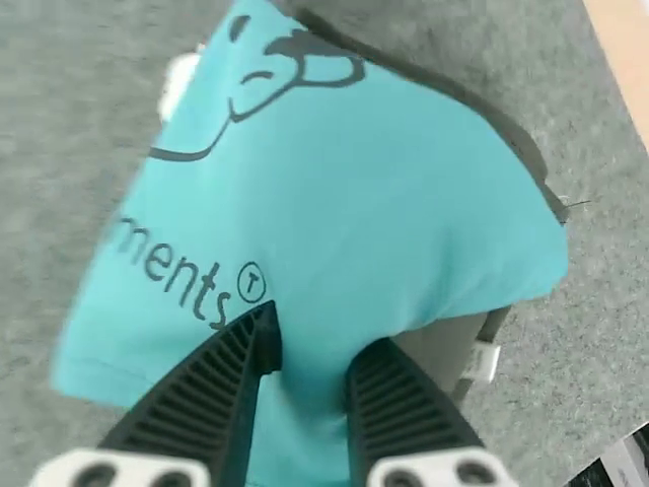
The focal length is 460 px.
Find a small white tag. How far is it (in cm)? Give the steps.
Pixel: (483, 359)
Opposite edges: (476, 381), (486, 343)
Size in the image = √((486 − 476)² + (381 − 343)²) = 39 px
Real size ≈ 2.5 cm
Depth = focal length × real size ÷ size in the image = 460 × 2.5 ÷ 39 = 29.5 cm
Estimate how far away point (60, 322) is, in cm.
24.8
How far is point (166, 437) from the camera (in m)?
0.083
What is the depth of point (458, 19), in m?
0.273
